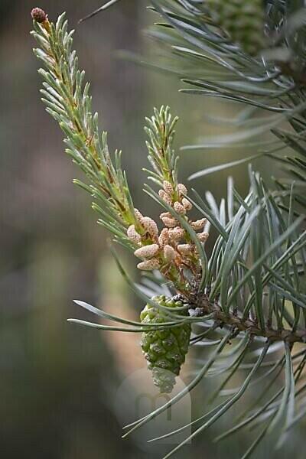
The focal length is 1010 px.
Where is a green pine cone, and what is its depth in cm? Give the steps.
Location: (164, 344)
Endpoints: (161, 296), (167, 392)
Apparent span = √((167 - 161)² + (392 - 296)²) = 96 px
Actual span ≈ 3.9 cm
Depth = focal length × actual span / apparent span = 1010 × 3.9 / 96 = 41.0 cm
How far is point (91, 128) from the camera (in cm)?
39.8
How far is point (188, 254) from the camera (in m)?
0.40
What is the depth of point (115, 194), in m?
0.40
